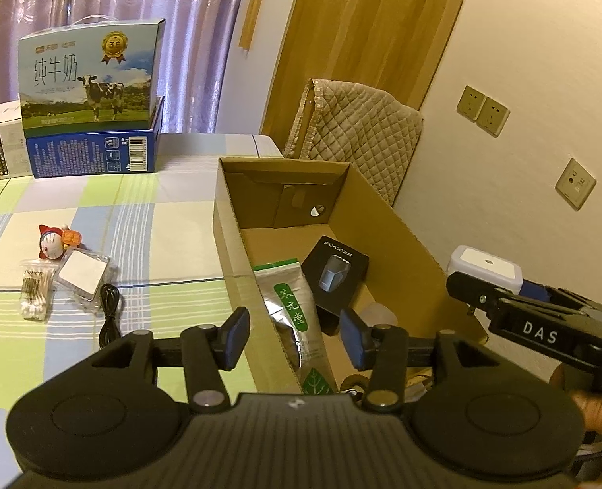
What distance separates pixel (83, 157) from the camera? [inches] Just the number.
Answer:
17.3
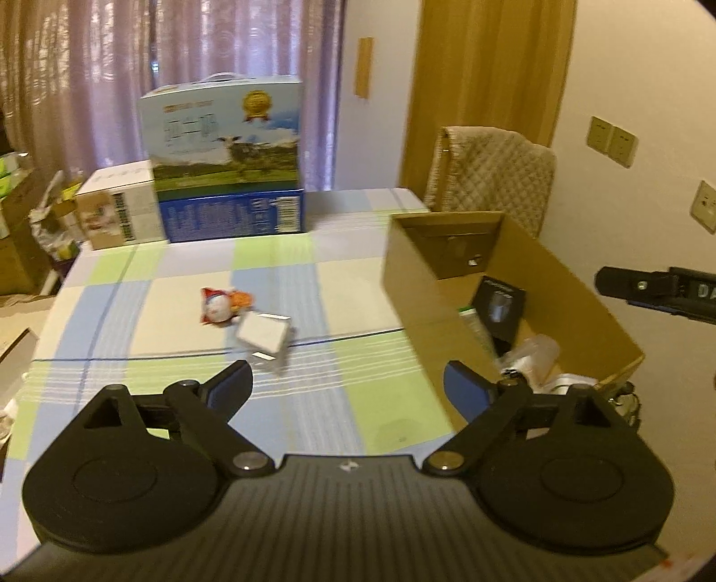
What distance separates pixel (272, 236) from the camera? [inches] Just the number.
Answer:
25.1
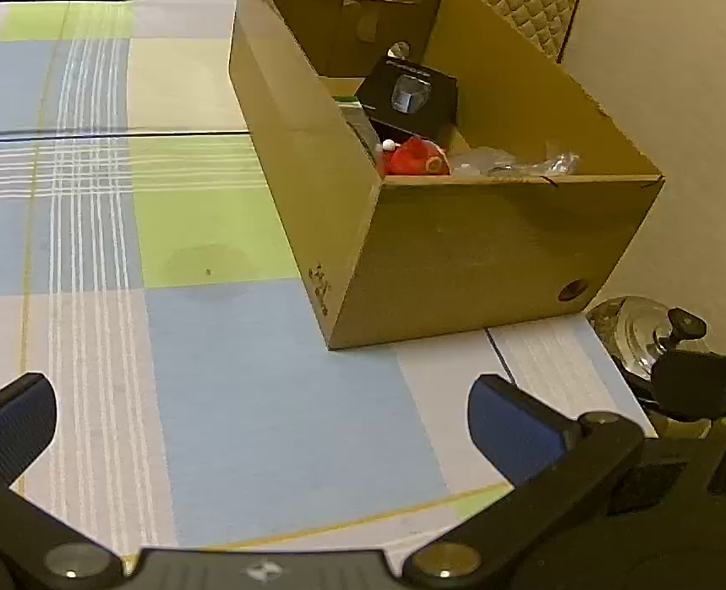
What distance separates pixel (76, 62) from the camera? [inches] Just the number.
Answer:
21.2
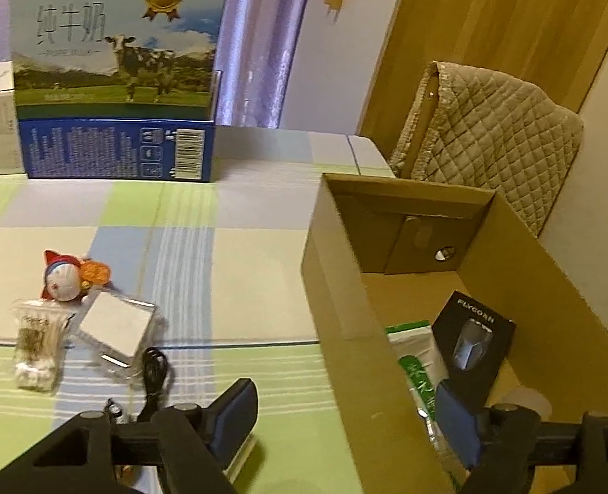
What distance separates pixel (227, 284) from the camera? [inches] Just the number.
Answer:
18.0
